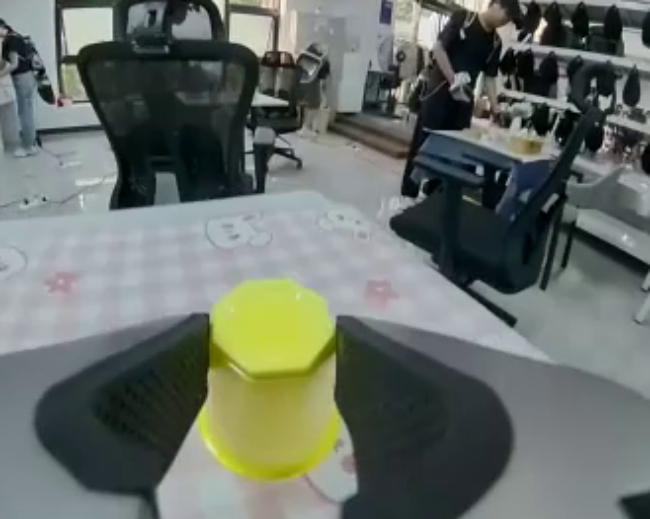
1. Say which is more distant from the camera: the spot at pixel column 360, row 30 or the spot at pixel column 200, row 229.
It's the spot at pixel column 360, row 30.
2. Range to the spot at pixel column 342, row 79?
Around 4.35 metres.
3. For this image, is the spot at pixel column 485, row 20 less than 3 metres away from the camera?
yep
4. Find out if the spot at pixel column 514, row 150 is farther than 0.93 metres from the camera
yep
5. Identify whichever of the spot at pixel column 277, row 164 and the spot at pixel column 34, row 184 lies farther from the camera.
It's the spot at pixel column 277, row 164.
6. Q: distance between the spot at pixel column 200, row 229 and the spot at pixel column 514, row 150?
I get 1.95 metres.
